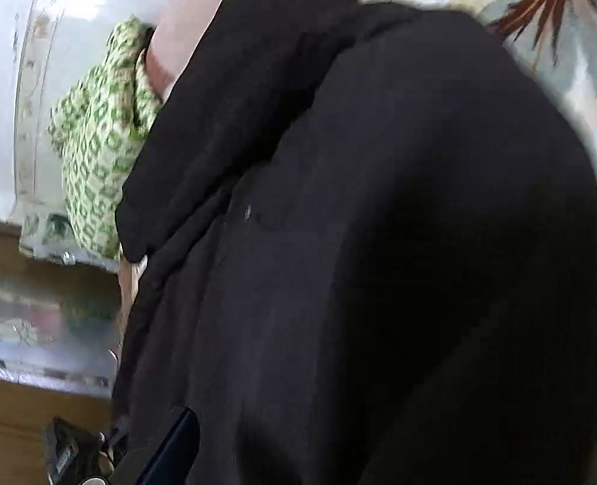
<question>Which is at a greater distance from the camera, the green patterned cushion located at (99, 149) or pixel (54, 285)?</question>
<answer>pixel (54, 285)</answer>
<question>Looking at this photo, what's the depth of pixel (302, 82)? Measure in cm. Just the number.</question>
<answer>24.6</answer>
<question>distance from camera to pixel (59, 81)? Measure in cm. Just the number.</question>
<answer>81.6</answer>
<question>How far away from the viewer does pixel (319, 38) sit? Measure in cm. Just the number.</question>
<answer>21.7</answer>
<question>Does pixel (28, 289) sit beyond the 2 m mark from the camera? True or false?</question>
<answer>false</answer>
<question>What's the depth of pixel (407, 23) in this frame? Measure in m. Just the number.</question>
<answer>0.149</answer>
